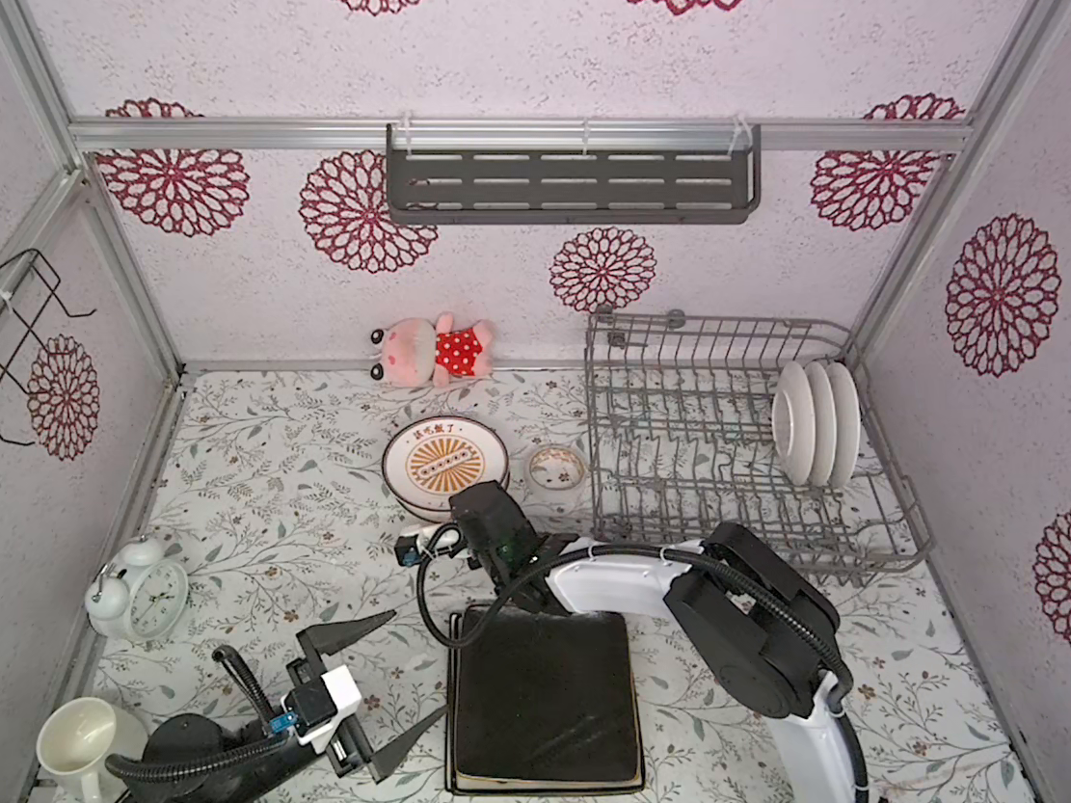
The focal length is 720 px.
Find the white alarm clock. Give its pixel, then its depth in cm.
(144, 595), 87.2 cm
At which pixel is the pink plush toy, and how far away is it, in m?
(409, 353), 1.162 m
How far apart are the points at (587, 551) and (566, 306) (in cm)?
62.5
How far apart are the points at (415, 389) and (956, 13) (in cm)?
87.0
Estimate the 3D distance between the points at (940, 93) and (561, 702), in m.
0.908
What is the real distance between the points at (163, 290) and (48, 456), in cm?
34.0
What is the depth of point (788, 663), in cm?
53.4
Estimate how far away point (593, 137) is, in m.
0.939
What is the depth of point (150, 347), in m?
1.212
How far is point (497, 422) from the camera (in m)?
1.180
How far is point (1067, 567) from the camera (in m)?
0.834
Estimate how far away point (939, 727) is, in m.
0.855
